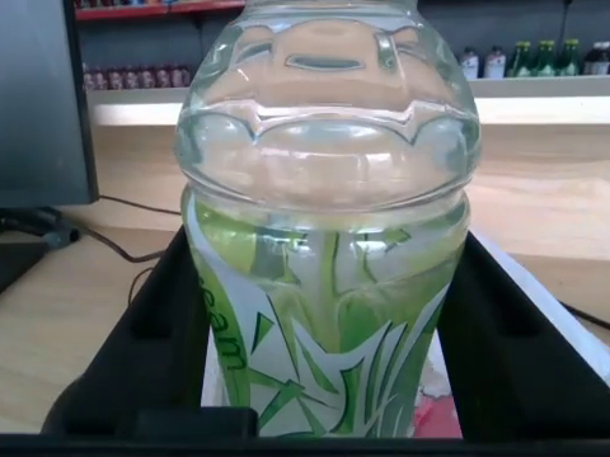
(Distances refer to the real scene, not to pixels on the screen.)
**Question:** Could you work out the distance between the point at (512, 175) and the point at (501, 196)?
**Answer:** Roughly 0.023 m in a straight line.

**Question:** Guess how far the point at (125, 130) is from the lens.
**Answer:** That's 0.476 m.

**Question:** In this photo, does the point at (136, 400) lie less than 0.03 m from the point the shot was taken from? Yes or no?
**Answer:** No

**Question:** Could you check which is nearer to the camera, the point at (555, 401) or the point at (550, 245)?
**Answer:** The point at (555, 401) is nearer the lens.

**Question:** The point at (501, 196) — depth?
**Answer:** 0.436 m.

